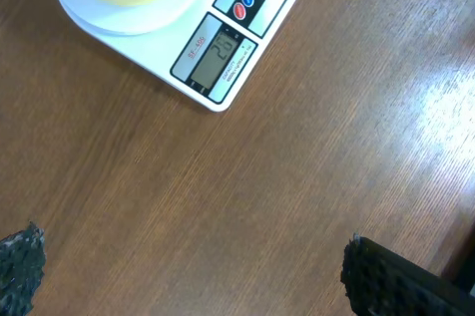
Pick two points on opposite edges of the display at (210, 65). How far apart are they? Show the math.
Physical span ≈ 5.1 cm
Endpoints: (199, 83), (230, 37)
Span in pixels = √((230 − 199)² + (83 − 37)²) = 55 px
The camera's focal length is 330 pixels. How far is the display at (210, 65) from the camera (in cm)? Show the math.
Depth = focal length × physical span ÷ span in pixels = 330 × 5.1 ÷ 55 = 30.6 cm
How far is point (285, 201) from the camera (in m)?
0.301
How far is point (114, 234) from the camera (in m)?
0.304
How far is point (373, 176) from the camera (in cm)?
30.0
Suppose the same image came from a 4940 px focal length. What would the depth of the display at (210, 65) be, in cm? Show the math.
Depth = focal length × physical span ÷ span in pixels = 4940 × 5.1 ÷ 55 = 458.1 cm
